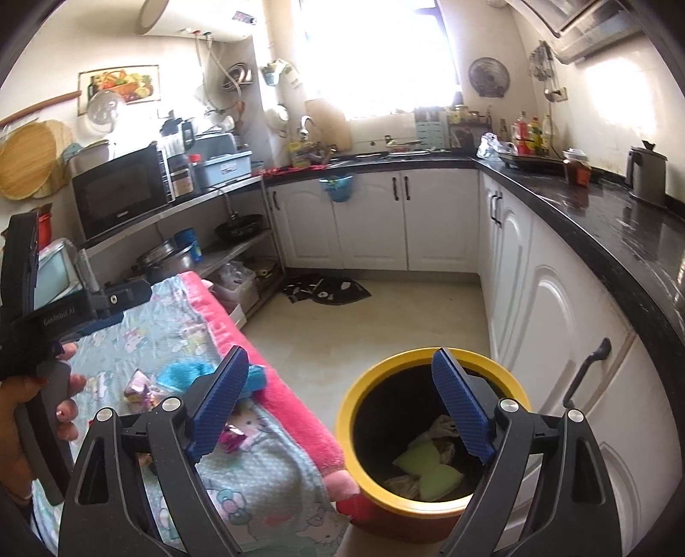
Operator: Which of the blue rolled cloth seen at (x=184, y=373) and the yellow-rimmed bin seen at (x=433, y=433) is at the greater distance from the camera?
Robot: the yellow-rimmed bin
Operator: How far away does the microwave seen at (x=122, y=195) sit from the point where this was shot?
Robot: 69.8 centimetres
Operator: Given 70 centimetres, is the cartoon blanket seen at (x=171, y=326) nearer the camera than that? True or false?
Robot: true
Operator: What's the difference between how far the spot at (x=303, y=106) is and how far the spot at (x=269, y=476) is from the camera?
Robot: 150.9 centimetres
